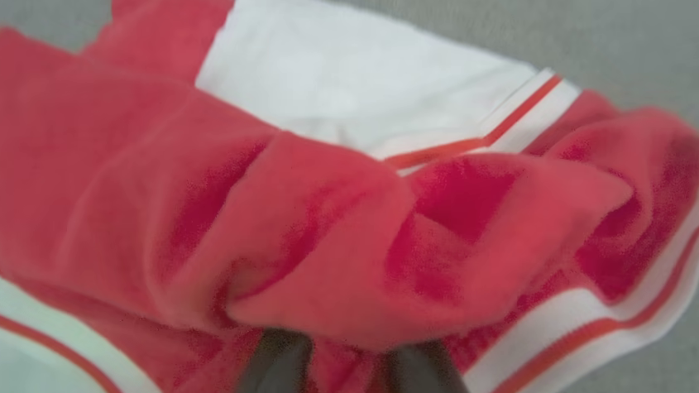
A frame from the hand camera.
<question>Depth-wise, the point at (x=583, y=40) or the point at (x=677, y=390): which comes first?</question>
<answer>The point at (x=677, y=390)</answer>
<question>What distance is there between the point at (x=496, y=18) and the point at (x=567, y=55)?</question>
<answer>40 mm</answer>
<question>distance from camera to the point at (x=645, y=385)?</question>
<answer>137 mm</answer>
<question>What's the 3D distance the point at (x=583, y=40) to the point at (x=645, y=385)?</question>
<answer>161 mm</answer>
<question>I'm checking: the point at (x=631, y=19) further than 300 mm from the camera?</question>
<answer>No</answer>
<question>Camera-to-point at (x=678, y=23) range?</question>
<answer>217 mm</answer>
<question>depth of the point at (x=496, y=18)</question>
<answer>207 mm</answer>
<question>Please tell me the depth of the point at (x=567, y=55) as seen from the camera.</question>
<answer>199 mm</answer>
